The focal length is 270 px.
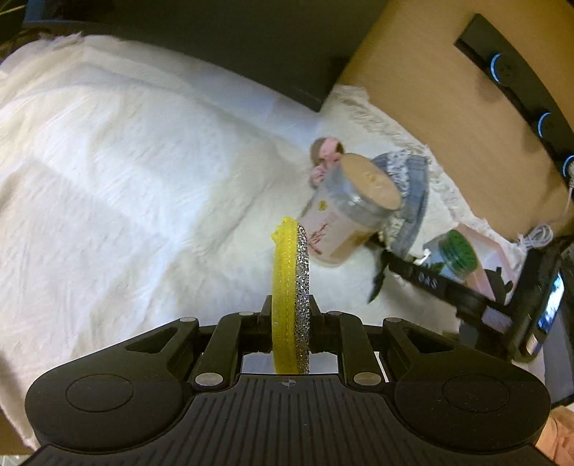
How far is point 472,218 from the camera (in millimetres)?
459

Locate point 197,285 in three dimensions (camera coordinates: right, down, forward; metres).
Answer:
(-0.075, 0.036, 0.210)

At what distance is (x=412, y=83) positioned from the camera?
365 millimetres

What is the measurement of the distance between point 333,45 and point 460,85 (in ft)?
0.836

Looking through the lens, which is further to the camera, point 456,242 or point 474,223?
point 474,223

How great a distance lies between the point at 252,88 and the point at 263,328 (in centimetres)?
39.0

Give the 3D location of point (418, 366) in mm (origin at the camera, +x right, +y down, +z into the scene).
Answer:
(35, 35, 62)

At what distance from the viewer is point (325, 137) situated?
1.227 feet

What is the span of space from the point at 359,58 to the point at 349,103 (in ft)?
0.308

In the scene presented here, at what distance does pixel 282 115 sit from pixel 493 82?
1.244 ft

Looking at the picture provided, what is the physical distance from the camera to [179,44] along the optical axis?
0.264 meters

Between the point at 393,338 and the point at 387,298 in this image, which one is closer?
the point at 393,338

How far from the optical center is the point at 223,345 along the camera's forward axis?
78mm

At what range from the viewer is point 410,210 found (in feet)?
0.839

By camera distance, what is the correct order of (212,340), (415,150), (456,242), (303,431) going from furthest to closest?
(415,150) > (456,242) > (212,340) > (303,431)

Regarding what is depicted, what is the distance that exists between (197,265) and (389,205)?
0.564 feet

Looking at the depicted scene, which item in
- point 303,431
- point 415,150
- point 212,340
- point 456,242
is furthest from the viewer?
point 415,150

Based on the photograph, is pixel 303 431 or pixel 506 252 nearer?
pixel 303 431

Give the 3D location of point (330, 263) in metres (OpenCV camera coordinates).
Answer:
(0.043, 0.024, 0.281)

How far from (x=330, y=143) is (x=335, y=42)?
141 mm

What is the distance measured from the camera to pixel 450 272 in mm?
287

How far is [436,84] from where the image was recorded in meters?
0.352

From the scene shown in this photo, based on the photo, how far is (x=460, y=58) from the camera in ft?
0.978
